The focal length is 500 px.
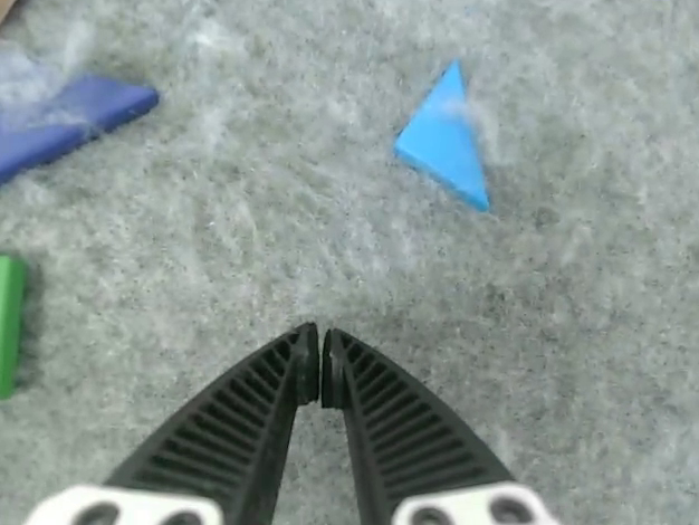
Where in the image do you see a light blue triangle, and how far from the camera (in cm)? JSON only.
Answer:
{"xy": [447, 143], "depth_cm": 15.9}

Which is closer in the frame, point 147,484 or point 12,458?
point 147,484

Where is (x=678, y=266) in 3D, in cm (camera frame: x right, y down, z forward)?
(11.4, 0.1, 17.3)

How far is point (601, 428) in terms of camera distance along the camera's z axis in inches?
6.32

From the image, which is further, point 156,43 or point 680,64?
point 680,64

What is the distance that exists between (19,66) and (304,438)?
134mm

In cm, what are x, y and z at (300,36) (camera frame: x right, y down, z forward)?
(-1.6, -7.3, 16.2)

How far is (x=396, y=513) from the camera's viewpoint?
7.5cm

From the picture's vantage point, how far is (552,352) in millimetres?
161

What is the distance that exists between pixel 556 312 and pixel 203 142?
0.405 feet

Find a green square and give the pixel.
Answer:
[3,321]

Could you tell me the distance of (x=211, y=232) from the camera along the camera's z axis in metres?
0.15

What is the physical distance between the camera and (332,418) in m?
0.15

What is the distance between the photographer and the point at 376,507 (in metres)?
0.08

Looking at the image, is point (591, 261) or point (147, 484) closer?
point (147, 484)

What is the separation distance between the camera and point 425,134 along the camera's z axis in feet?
0.52

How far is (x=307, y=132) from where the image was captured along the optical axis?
158mm

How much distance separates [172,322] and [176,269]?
0.01 meters

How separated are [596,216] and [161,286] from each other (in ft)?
0.46
